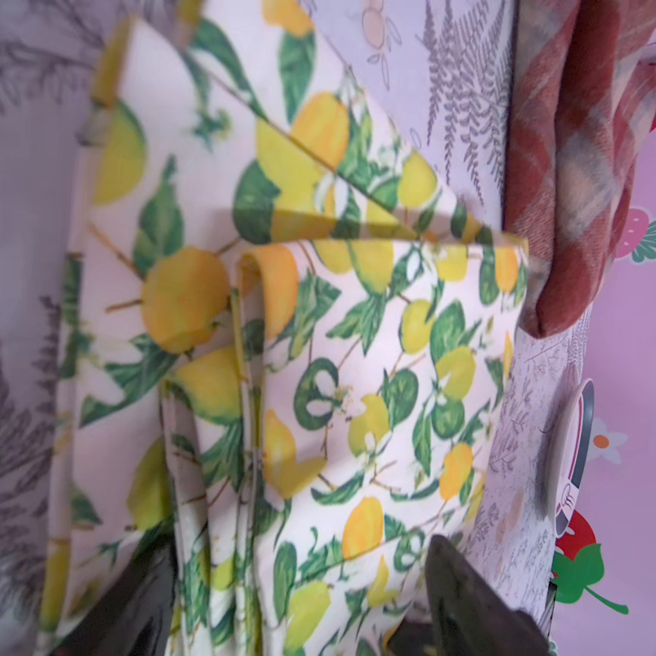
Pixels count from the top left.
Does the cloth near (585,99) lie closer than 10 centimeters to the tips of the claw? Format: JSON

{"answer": false}

